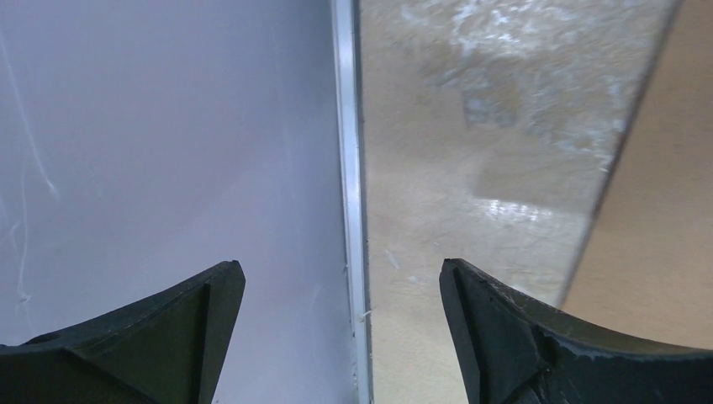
- What's the range from the camera to the point at (66, 176)? (Unit: inches) Digits only.
= 4.9
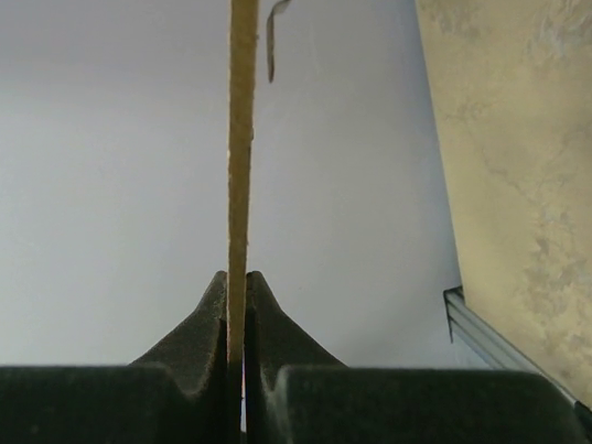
- What's the range from the camera to the point at (590, 298)? (Unit: inches) Digits only.
= 17.7
